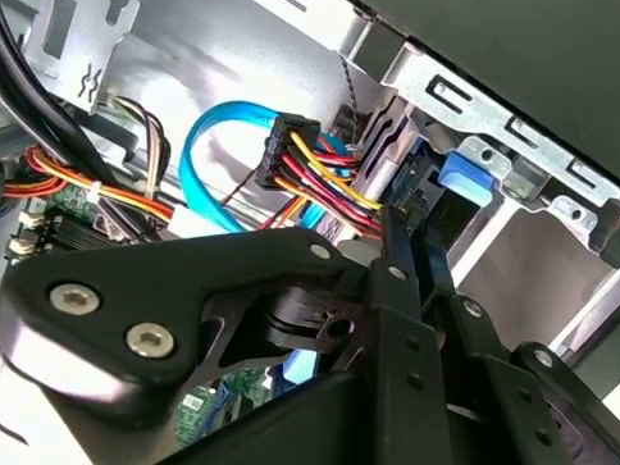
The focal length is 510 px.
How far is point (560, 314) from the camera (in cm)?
19.7
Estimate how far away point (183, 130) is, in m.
0.298
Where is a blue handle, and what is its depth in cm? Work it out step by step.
Position in the image: (464, 177)
Edge pixels: (442, 165), (492, 193)
Size in the image = sqrt((492 - 442)^2 + (193 - 165)^2) = 57 px
True size: about 1.7 cm
Depth = focal length * true size / size in the image = 510 * 1.7 / 57 = 15.2 cm
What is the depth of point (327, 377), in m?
0.087
